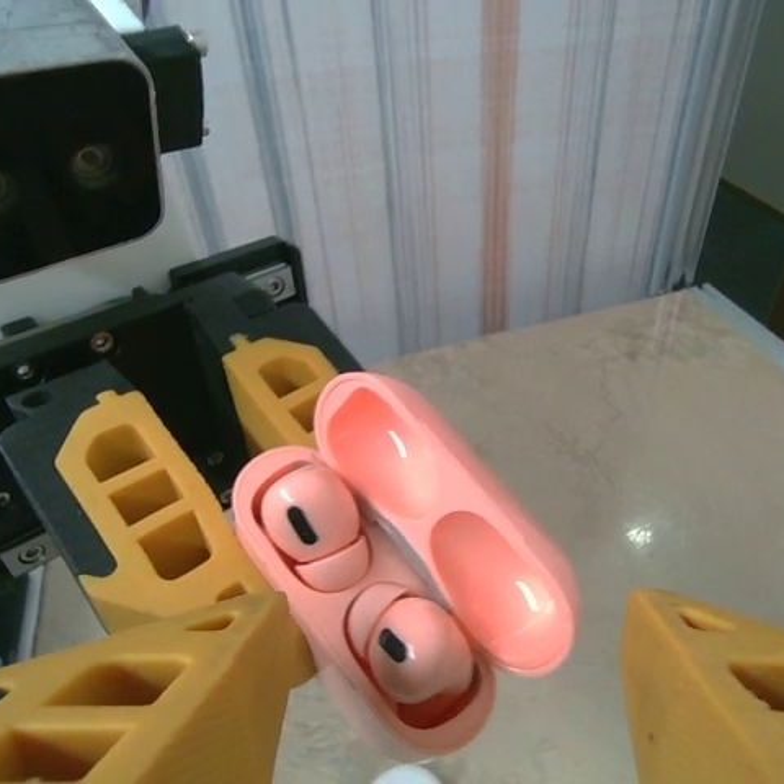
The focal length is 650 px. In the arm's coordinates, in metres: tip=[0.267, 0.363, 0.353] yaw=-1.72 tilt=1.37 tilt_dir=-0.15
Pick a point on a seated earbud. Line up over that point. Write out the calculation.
Seated earbud: at (418, 654)
Spot straight below the gripper: (457, 652)
Gap right in the image ≈ -0.006 m
Gap up in the image ≈ -0.002 m
Image right, in the arm's axes = (cos(yaw), sin(yaw)) = (cos(-1.72), sin(-1.72)) = (-0.149, -0.989)
Image up, in the arm's axes = (-sin(yaw), cos(yaw)) = (0.989, -0.149)
Move = gap right × image right + gap up × image up = -0.006 × (-0.149, -0.989) + (-0.002) × (0.989, -0.149) = (-0.001, 0.006) m
Target = tip + move = (0.267, 0.363) + (-0.001, 0.006) = (0.266, 0.369) m
Length of the move = √((-0.001)² + 0.006²) = 0.006 m
Lined up already (within 0.02 m)? 0.006 < 0.02, so yes
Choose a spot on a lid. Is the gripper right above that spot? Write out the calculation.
Lid: at (502, 575)
Spot straight below the gripper: (457, 652)
Gap right in the image ≈ 0.008 m
Gap up in the image ≈ 0.010 m
Image right, in the arm's axes = (cos(yaw), sin(yaw)) = (cos(-1.72), sin(-1.72)) = (-0.149, -0.989)
Image up, in the arm's axes = (-sin(yaw), cos(yaw)) = (0.989, -0.149)
Move = gap right × image right + gap up × image up = 0.008 × (-0.149, -0.989) + 0.010 × (0.989, -0.149) = (0.009, -0.009) m
Target = tip + move = (0.267, 0.363) + (0.009, -0.009) = (0.276, 0.354) m
Length of the move = √(0.009² + (-0.009)²) = 0.013 m
Lined up (within 0.02 m)? 0.013 < 0.02, so yes
